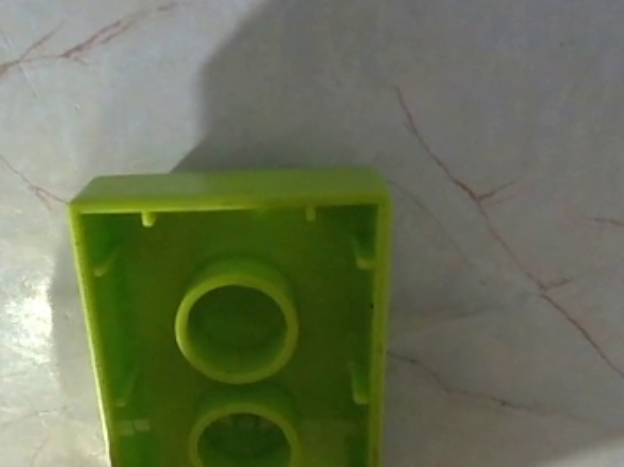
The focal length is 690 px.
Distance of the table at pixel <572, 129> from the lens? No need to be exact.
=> 8 cm
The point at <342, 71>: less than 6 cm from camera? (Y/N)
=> N
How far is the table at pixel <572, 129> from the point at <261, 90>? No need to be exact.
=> 3 cm
